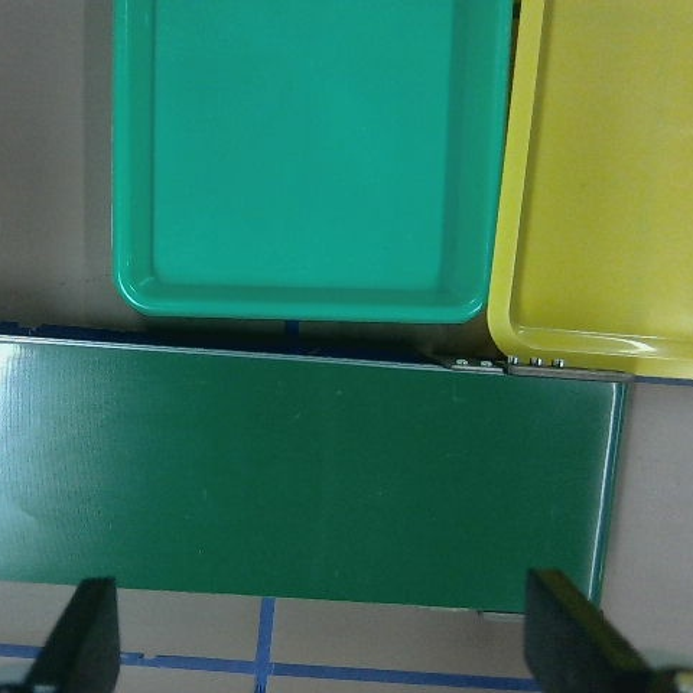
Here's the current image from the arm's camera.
(1) In its own camera frame, must the tool tip rise or drop to point straight at the green tray at (308, 145)?
Solution: Up.
(2) How deep is the green tray at (308, 145) relative to the fingertips, in the gripper's pointing direction?
Solution: 31.4 centimetres.
